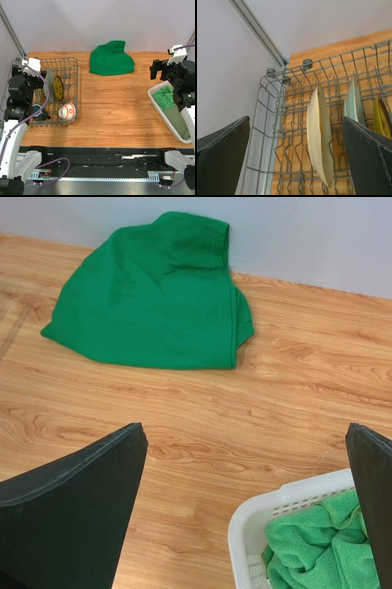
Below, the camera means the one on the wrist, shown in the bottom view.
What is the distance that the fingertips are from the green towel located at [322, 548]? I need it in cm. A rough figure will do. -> About 26 centimetres.
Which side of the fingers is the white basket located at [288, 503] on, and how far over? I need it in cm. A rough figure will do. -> Right by 4 centimetres.
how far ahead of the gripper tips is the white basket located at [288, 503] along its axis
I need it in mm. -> About 55 millimetres.
